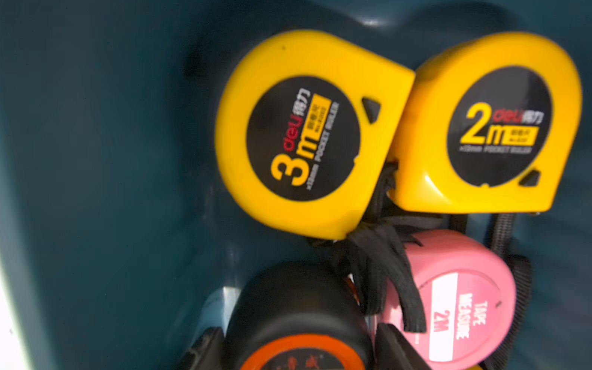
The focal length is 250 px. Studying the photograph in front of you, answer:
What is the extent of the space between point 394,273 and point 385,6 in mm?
87

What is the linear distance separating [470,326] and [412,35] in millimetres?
110

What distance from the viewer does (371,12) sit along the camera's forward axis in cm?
9.2

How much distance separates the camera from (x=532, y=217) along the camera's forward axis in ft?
0.363

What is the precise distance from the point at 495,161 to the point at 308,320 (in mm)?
76

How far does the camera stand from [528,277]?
0.362ft

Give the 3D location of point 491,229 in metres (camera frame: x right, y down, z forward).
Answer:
(0.089, 0.019, 0.118)

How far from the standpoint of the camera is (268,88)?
69 millimetres

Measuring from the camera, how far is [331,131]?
0.071 m

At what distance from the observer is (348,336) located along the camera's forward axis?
0.078 metres

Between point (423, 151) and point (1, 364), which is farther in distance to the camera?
point (1, 364)

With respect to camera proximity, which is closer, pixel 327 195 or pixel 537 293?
pixel 327 195

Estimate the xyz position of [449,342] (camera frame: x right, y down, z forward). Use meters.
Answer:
(0.063, 0.061, 0.104)

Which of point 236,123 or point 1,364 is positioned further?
point 1,364

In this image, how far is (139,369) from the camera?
6.5 cm

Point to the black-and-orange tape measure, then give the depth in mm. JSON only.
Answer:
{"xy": [295, 301], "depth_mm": 81}

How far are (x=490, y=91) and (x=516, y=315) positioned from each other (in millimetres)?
96

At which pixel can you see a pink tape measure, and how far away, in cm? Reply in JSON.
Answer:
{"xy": [466, 308], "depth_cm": 10.2}

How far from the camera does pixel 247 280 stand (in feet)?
0.368
